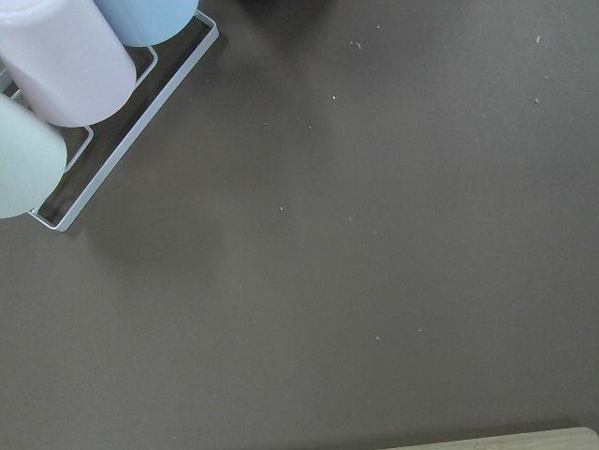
Operator: From where this photo was taken, how far away is the surface at (56, 362) in cm?
Robot: approx. 35.8 centimetres
Operator: What's the depth to the surface at (276, 401) in cm?
Robot: approx. 35.2 centimetres
Operator: At what distance from the camera does the surface at (329, 131) appear in cm?
Robot: approx. 38.5 centimetres
Operator: What's the z-distance of the surface at (138, 255) from the camera in cm?
Robot: approx. 37.0 centimetres
Operator: In three-dimensional space, how far apart are the surface at (471, 390) and the surface at (387, 62) in cm?
Robot: approx. 29.1 centimetres
Operator: What distance is the surface at (387, 62) from the camera at in cm?
Robot: approx. 39.5 centimetres
Operator: Give me the depth of the surface at (471, 390). Answer in cm.
Robot: approx. 35.3 centimetres
Operator: is the surface at (96, 386) closer than 70 centimetres to the camera
Robot: yes
